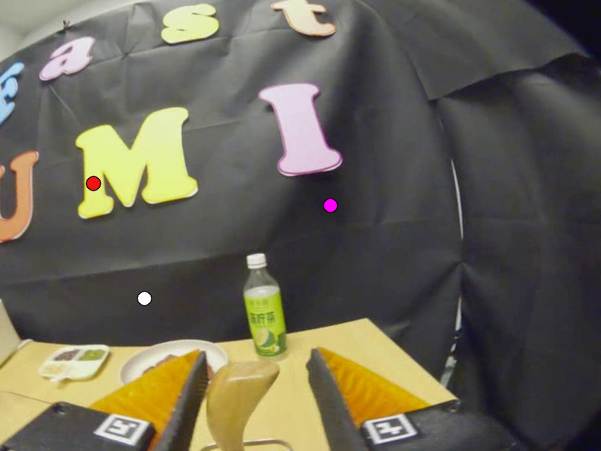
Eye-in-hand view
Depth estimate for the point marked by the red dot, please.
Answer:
Around 59.5 cm.
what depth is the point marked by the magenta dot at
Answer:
That's 69.9 cm.
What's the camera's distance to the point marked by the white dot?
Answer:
Roughly 60.4 cm from the viewpoint.
